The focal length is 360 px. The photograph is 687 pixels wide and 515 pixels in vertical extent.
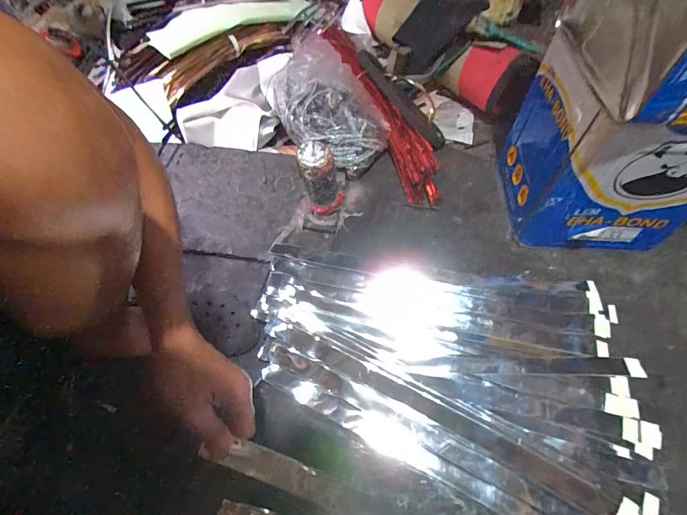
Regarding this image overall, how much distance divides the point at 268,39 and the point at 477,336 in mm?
794

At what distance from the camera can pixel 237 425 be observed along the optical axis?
0.344 metres

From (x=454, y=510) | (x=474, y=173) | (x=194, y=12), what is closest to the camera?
(x=454, y=510)

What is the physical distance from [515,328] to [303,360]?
32.8cm

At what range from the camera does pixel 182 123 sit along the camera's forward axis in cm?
68.0

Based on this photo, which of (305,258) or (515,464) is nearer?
(515,464)

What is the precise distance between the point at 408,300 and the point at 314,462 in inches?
10.54

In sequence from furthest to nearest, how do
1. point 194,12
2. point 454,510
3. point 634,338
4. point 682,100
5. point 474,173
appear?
point 194,12, point 474,173, point 634,338, point 454,510, point 682,100

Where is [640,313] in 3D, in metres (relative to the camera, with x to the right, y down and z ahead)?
(0.466, 0.088, 0.560)

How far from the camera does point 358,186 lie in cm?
71.1

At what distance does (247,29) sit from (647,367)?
98.7 cm

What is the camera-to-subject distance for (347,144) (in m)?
0.671

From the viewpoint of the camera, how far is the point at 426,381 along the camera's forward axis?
513 millimetres

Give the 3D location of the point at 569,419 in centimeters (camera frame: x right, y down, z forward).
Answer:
(30.4, 21.8, 48.2)

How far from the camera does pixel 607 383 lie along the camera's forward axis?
0.502 metres

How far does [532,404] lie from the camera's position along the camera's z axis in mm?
495

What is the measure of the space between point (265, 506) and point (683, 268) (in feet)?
2.468

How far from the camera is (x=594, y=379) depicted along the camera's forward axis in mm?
507

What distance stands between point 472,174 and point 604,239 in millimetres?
255

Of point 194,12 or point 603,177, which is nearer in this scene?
point 603,177

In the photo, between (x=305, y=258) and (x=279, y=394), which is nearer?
(x=279, y=394)

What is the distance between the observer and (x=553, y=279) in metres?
0.589

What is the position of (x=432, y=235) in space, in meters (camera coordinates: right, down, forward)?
(0.161, -0.040, 0.643)
